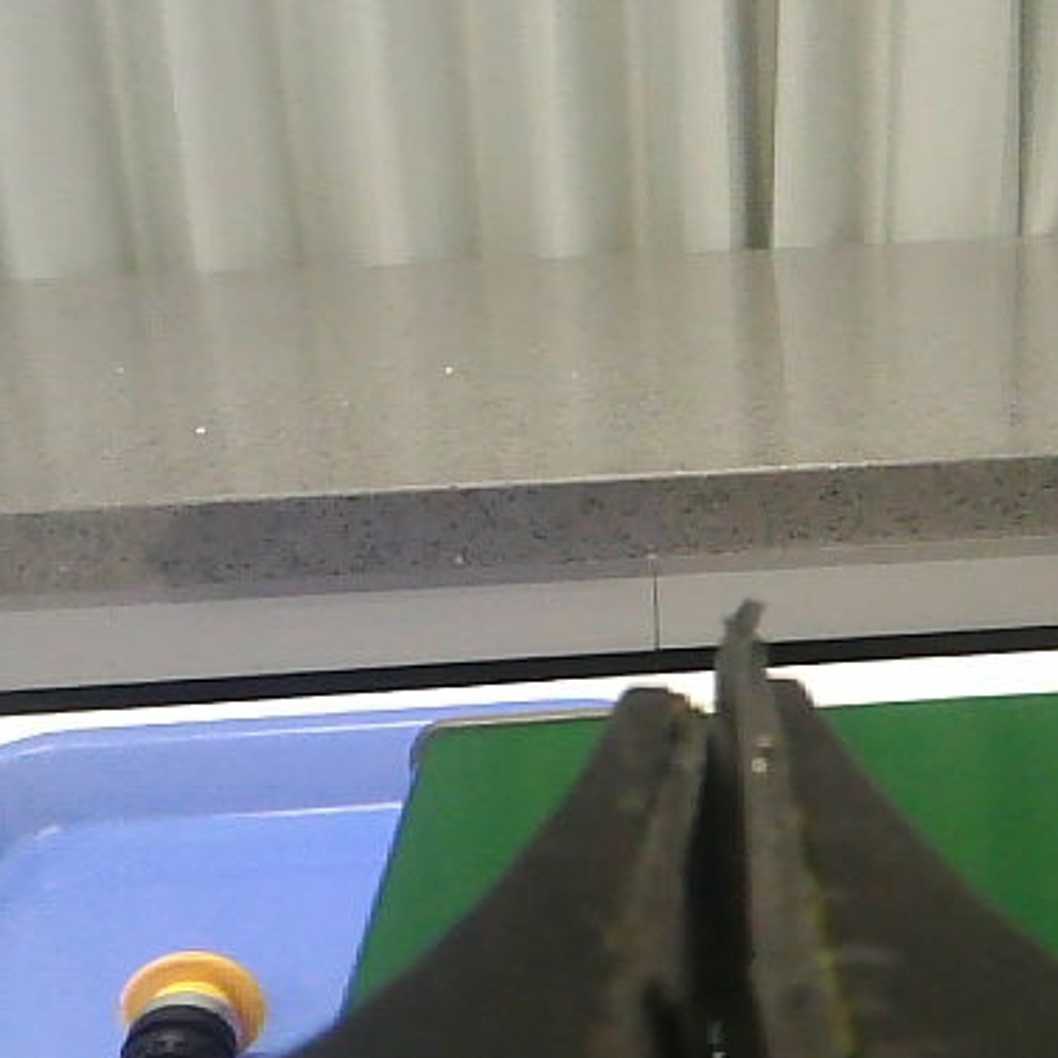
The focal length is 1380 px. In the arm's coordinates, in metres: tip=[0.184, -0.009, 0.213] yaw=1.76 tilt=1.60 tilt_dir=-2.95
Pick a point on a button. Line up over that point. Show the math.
Button: pixel (225, 983)
Where the gripper would land: below the picture
Offset right in the picture: about -0.137 m
Offset up in the picture: about 0.223 m
Picture right, in the arm's axes = (cos(yaw), sin(yaw)) = (cos(1.76), sin(1.76)) = (-0.188, 0.982)
Picture up, in the arm's axes = (-sin(yaw), cos(yaw)) = (-0.982, -0.188)
Move = offset right * picture right + offset up * picture up = -0.137 * (-0.188, 0.982) + 0.223 * (-0.982, -0.188) = (-0.193, -0.176) m
New position = tip + move = (0.184, -0.009) + (-0.193, -0.176) = (-0.009, -0.185) m
Length of the move = sqrt((-0.193)^2 + (-0.176)^2) = 0.261 m
Already lined up (within 0.02 m)? 0.261 >= 0.02, so no
